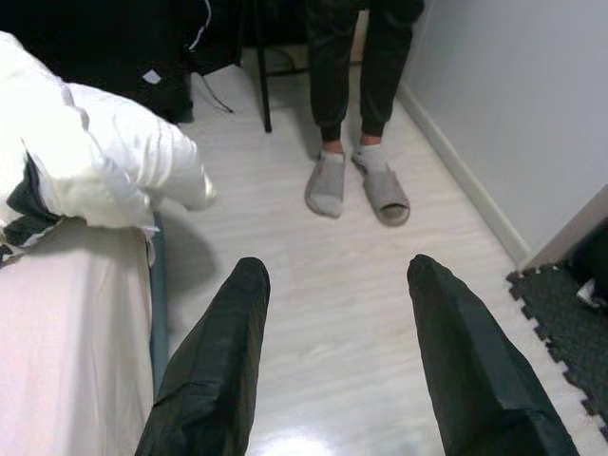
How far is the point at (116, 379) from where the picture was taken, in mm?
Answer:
approximately 420 mm
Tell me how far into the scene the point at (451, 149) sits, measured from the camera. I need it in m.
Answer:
approximately 1.198 m
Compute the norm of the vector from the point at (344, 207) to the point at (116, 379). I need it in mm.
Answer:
approximately 786 mm
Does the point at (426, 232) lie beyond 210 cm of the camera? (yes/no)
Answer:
no
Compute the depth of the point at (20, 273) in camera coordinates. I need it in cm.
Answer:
approximately 42.6 cm
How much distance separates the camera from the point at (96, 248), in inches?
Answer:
approximately 18.4 in
